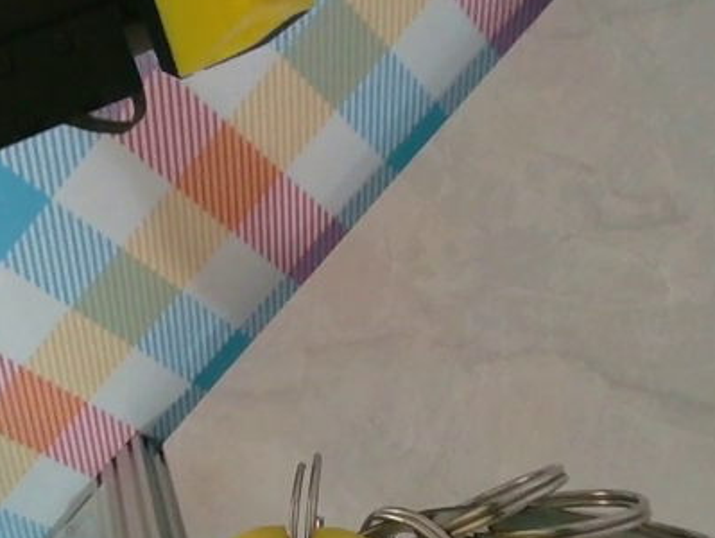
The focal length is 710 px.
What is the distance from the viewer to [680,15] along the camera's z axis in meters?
0.608

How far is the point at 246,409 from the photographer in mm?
697

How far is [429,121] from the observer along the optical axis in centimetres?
82.9

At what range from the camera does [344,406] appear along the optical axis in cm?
60.0

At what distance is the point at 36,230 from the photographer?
2.264 ft

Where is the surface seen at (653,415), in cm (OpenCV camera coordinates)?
(17.0, 8.5, 41.8)

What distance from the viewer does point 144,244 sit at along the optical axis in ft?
2.428

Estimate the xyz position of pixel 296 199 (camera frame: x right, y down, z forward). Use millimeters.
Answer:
(-70, -77, 795)

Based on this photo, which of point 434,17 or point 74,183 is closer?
point 74,183

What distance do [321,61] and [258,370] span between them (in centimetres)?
33.0

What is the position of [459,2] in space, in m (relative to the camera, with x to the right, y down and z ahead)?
(0.109, -0.288, 0.791)

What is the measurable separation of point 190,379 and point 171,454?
0.107 m

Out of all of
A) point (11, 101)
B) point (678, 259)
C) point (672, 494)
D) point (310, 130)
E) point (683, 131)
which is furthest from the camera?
point (310, 130)

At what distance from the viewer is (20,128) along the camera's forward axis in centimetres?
17.4

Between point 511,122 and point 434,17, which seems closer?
point 511,122

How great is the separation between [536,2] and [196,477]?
0.642 m

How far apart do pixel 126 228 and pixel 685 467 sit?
0.559 m

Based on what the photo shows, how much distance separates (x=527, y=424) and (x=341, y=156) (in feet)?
1.382

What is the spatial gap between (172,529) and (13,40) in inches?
23.46

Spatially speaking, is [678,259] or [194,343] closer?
[678,259]

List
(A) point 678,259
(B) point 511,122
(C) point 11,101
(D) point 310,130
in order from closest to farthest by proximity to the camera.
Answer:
1. (C) point 11,101
2. (A) point 678,259
3. (B) point 511,122
4. (D) point 310,130

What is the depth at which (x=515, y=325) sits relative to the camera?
1.729ft

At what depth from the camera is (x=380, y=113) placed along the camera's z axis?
0.800 meters
